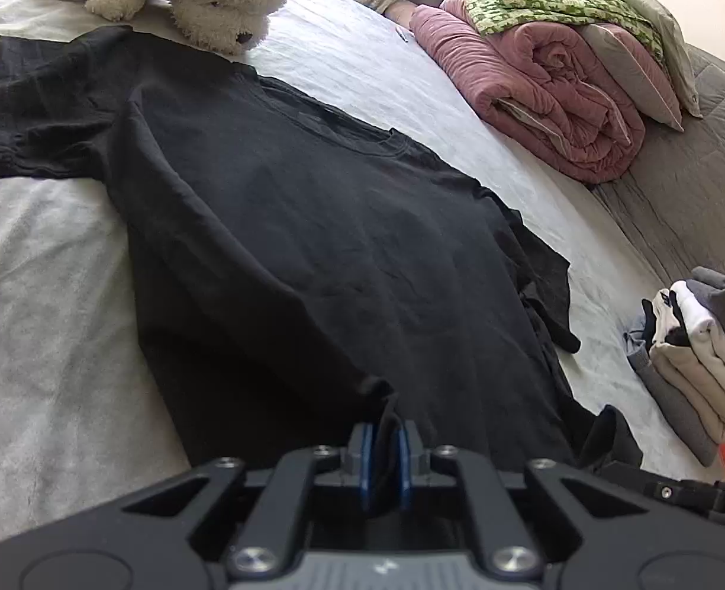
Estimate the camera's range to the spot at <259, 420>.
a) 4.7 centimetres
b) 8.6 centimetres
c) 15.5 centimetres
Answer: c
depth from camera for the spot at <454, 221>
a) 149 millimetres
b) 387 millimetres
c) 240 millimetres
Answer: b
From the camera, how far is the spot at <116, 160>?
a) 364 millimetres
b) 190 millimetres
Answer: b
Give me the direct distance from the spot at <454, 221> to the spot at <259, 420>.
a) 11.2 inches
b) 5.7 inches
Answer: a
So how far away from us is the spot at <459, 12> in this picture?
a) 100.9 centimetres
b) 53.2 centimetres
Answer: a
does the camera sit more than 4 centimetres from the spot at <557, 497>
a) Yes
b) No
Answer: a
